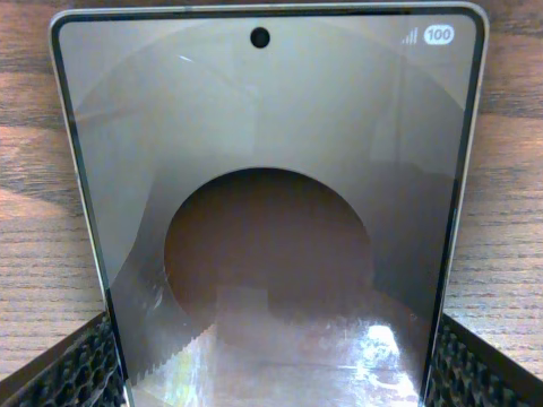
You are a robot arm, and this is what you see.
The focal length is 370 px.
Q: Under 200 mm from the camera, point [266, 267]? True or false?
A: True.
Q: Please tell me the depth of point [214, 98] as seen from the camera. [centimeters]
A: Maybe 6.8 cm.
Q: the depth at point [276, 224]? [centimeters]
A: It's roughly 7.7 cm from the lens.
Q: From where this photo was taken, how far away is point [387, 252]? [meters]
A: It's 0.078 m away.
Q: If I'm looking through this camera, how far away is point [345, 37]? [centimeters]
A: I'd say 6.3 cm.
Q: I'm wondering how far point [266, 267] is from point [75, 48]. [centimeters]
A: My estimate is 5.6 cm.
